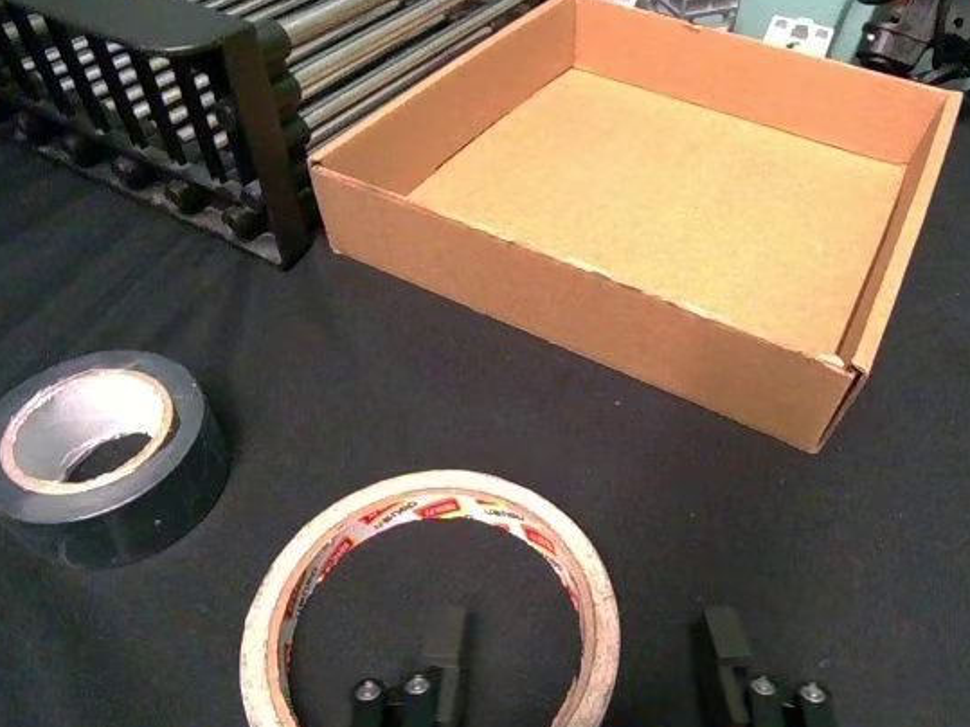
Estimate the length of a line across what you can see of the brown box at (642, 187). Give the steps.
Physical span ≈ 20.1 cm
Edges: (396, 101), (900, 278)
Span in the image = √((900 - 396)² + (278 - 101)²) = 534 px
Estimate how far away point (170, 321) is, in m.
0.254
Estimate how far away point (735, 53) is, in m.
0.345
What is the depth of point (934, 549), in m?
0.207
